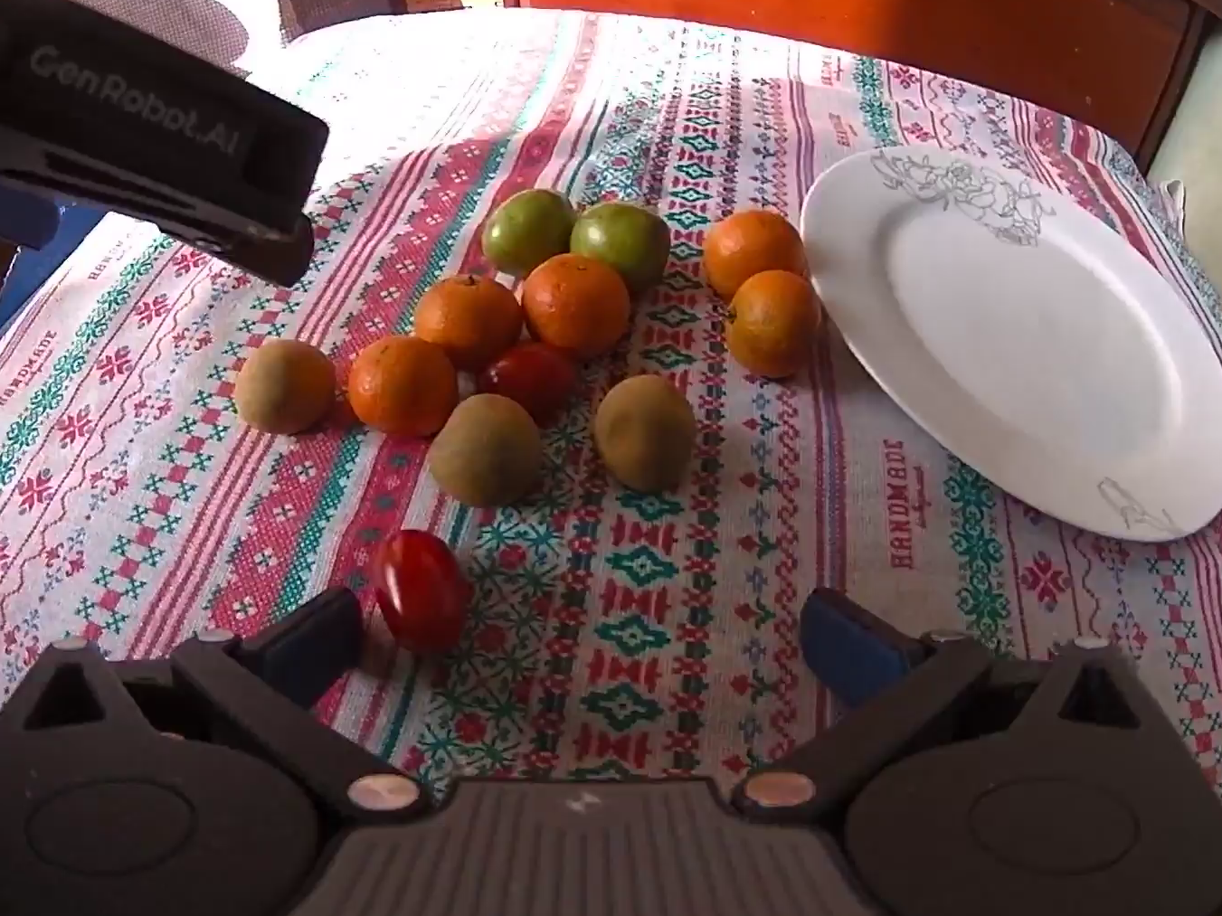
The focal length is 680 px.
Question: I'm curious how long the red cherry tomato at (421,585) is.
Answer: 0.028 m

Question: quick check: the red cherry tomato at (421,585) or the white plate closer to cam?
Answer: the red cherry tomato

Question: Depth of the green fruit at (532,226) from the viewer?
Answer: 0.214 m

Question: depth from camera for the patterned cloth at (99,495)
Answer: 0.172 m

